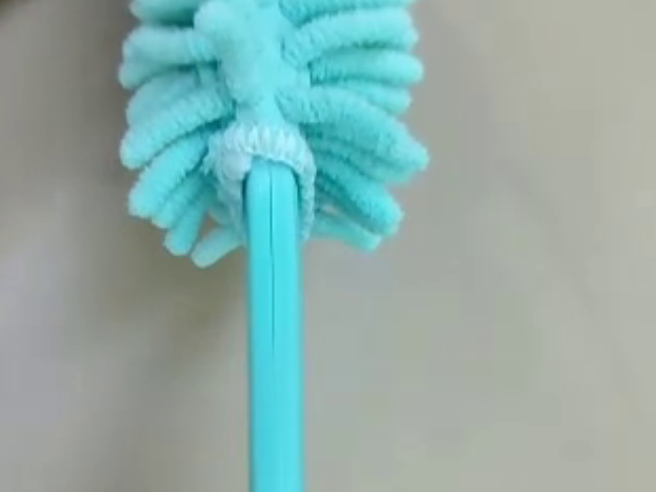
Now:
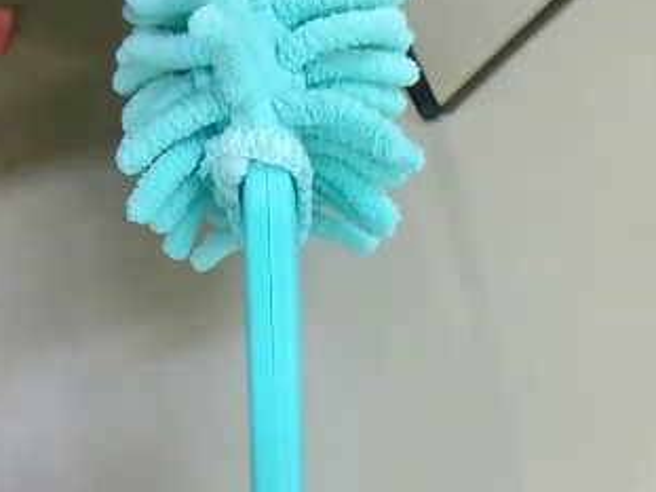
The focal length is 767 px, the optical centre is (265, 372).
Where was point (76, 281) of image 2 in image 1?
[71, 76]
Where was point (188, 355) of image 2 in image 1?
hidden
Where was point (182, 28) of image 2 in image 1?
moved
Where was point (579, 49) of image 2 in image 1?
out of view
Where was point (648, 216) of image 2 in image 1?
out of view
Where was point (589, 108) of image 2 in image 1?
out of view
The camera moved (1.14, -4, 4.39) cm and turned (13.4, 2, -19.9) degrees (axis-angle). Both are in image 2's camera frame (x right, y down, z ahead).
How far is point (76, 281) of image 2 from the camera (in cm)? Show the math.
Match in image 1: (71, 76)
Lens distortion: too large to triangulate
Depth by eye ≈ 26.2 cm
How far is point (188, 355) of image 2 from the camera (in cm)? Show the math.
Match in image 1: hidden, so can't triangulate
Depth by eye ≈ 26.9 cm
